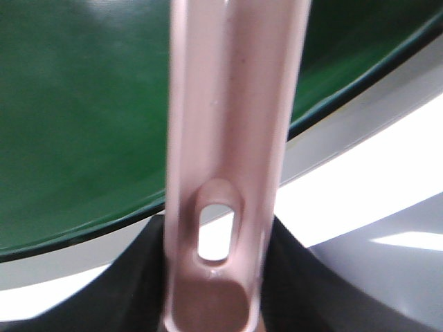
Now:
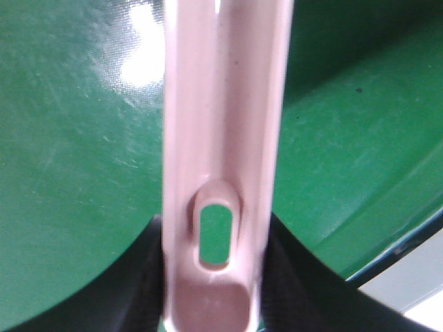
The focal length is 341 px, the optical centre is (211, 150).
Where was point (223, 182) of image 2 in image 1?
moved
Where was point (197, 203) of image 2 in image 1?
moved
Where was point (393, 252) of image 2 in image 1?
[440, 22]
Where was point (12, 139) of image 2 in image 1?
out of view
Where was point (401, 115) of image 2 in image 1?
out of view
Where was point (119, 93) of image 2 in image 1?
out of view
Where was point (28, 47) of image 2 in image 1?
out of view
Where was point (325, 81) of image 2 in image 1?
out of view
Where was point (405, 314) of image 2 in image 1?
out of view
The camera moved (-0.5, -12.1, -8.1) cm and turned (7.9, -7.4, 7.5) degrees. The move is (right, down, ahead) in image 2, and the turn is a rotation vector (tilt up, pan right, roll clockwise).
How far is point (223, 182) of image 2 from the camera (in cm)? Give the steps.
Match in image 1: it moved, so can't triangulate
Depth: about 11.8 cm
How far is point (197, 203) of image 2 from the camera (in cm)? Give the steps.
Match in image 1: it moved, so can't triangulate
Depth: about 11.3 cm
